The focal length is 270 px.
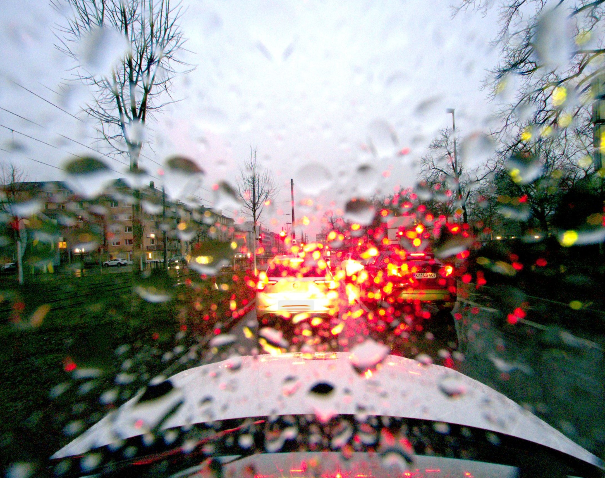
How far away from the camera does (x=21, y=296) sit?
11.2m

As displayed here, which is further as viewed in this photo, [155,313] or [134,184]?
[155,313]

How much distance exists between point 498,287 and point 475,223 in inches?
193

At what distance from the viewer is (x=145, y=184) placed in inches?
204

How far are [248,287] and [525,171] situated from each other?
951cm

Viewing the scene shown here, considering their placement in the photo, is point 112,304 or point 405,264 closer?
point 405,264

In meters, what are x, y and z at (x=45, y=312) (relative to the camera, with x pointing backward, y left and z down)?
(-7.57, 6.97, 1.98)

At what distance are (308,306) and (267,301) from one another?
0.82 m

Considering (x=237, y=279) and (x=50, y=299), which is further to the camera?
(x=237, y=279)

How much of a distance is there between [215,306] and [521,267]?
12828mm

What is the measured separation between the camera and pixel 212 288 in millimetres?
10930

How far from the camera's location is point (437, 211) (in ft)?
46.6

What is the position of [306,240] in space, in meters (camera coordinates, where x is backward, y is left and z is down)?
(-32.05, -0.55, 0.19)

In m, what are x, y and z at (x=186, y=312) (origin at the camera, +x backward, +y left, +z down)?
(-6.56, 2.77, 1.75)

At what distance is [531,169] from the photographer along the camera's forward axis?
23.4 ft

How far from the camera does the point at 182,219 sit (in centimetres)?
7521

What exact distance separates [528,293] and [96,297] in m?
14.5

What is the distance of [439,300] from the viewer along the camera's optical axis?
6064 mm

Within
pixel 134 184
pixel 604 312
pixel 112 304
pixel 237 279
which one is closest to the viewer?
pixel 134 184

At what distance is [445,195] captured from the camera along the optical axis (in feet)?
46.0

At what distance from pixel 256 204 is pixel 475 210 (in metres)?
11.2

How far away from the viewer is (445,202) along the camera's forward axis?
46.1 ft

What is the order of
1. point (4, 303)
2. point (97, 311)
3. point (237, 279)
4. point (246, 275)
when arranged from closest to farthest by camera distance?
point (97, 311) < point (4, 303) < point (237, 279) < point (246, 275)
